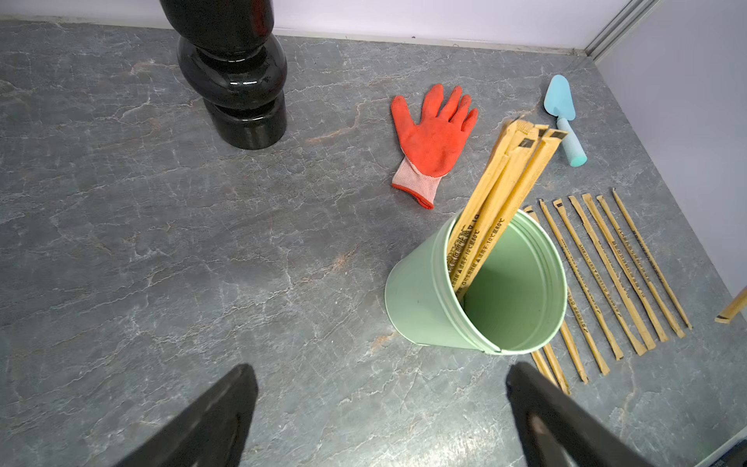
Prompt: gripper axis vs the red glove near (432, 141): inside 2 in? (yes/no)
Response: No

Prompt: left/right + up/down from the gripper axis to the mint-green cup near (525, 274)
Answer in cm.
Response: Right by 13.5 cm; down by 5.3 cm

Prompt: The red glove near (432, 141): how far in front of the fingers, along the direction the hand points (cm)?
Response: Roughly 35.8 cm

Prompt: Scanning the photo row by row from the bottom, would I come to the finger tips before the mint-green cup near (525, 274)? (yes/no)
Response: Yes

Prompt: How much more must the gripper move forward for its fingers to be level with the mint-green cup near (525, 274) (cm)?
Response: Roughly 13.3 cm

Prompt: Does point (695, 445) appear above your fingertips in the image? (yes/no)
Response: No

